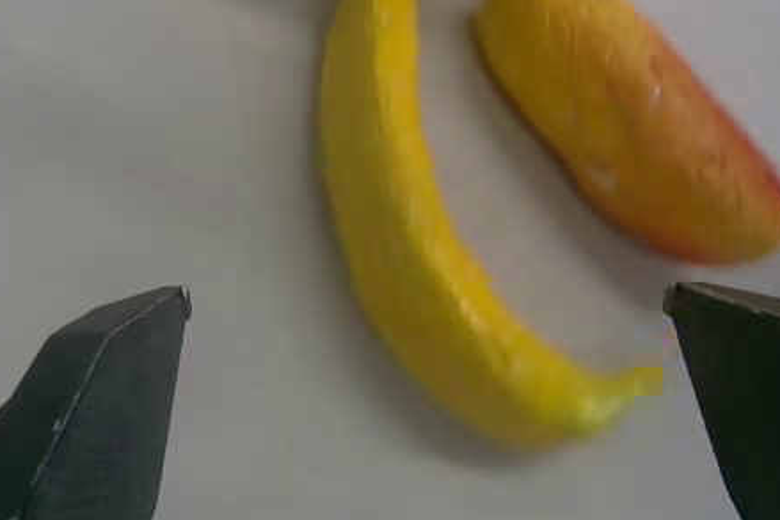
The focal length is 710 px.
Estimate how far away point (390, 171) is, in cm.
17.3
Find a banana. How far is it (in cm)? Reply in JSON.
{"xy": [525, 396], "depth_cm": 16.1}
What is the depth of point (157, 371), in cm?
8.7
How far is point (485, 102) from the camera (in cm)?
23.2
